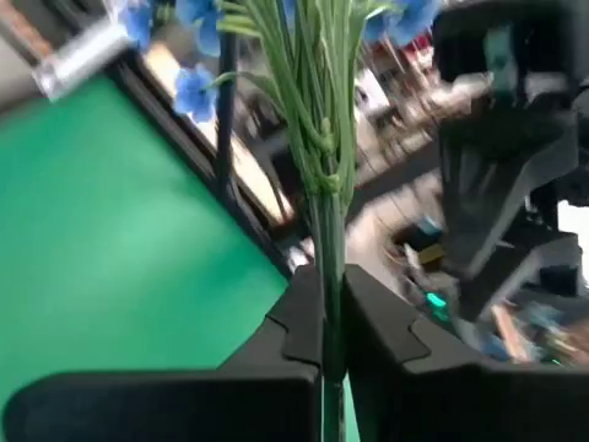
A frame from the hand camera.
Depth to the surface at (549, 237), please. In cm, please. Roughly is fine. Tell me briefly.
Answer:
22 centimeters, roughly.
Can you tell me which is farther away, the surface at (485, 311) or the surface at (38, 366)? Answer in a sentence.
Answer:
The surface at (38, 366) is further.
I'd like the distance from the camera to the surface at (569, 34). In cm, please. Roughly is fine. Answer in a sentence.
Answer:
It's about 17 centimeters away.
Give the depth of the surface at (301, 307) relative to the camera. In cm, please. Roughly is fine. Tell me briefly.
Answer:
Estimated at 8 centimeters.
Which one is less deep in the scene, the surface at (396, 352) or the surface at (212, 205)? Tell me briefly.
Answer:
Going with the surface at (396, 352).
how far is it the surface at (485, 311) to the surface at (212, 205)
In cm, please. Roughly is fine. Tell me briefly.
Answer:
approx 44 centimeters
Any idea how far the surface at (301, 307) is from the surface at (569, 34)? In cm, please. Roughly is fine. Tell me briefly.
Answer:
approx 17 centimeters
